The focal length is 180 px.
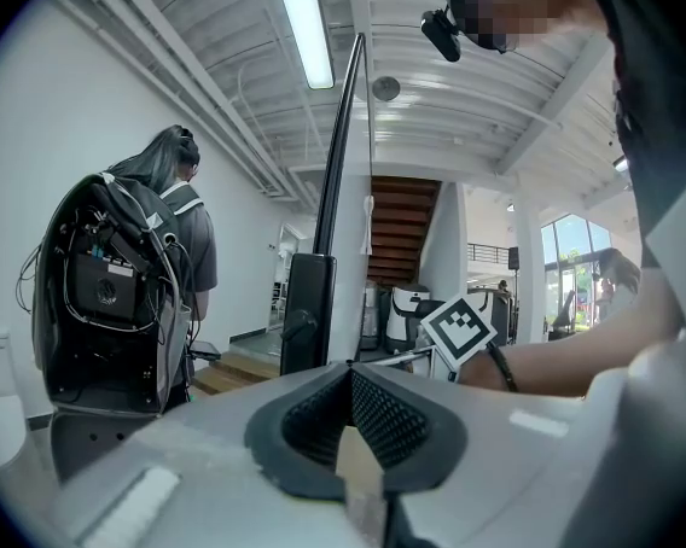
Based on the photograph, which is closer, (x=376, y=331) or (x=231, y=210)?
(x=231, y=210)

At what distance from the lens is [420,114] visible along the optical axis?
54.25 inches

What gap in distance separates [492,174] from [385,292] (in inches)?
93.91

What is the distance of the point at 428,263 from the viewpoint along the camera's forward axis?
115.98 inches

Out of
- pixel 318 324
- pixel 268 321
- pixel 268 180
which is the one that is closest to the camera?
pixel 318 324

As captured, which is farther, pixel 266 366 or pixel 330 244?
pixel 266 366

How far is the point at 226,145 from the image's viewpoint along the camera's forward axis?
1587 millimetres

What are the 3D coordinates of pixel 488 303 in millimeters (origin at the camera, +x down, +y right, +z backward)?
(386, 1850, -1953)

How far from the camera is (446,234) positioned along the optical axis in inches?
90.12

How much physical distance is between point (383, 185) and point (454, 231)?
44.47 inches

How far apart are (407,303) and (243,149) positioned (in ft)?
9.609

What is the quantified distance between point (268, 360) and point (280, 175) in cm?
244.3

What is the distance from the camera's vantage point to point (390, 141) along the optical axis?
183.1 cm

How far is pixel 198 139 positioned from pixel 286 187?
4.484ft

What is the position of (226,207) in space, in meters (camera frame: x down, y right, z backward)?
(-0.860, -1.504, -2.031)

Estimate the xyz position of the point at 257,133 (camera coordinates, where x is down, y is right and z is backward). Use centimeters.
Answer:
(-170.2, -103.2, -174.9)

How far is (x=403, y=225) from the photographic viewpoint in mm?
2877

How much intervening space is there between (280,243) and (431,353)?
3638 millimetres

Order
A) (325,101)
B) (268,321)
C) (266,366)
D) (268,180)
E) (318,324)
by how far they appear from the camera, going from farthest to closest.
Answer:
(268,321)
(268,180)
(266,366)
(325,101)
(318,324)

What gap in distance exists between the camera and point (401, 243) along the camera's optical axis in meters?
3.076

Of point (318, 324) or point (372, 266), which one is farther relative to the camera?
point (372, 266)

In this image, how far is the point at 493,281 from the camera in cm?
382.7

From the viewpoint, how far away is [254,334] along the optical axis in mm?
2820
